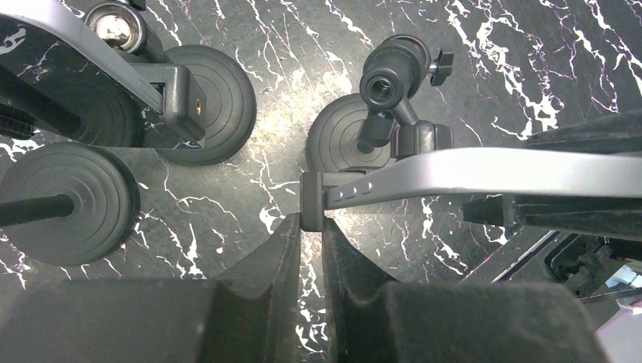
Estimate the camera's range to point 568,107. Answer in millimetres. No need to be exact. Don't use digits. Three hundred eighty-four millimetres
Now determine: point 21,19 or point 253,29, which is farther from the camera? Point 253,29
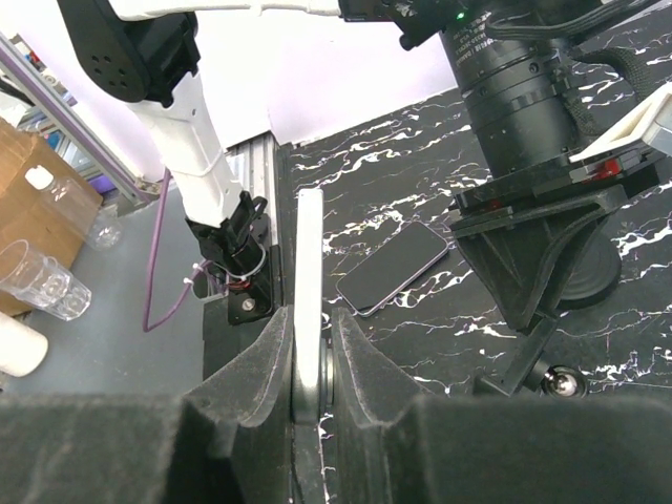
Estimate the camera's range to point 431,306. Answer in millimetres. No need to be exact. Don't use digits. Five hundred fifty-four millimetres
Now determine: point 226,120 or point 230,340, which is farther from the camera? Point 226,120
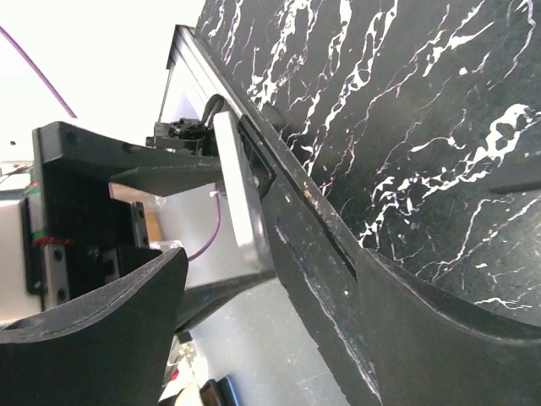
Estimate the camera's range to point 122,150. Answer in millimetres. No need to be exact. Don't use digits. Two hundred nine millimetres
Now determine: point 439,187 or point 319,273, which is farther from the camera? Point 319,273
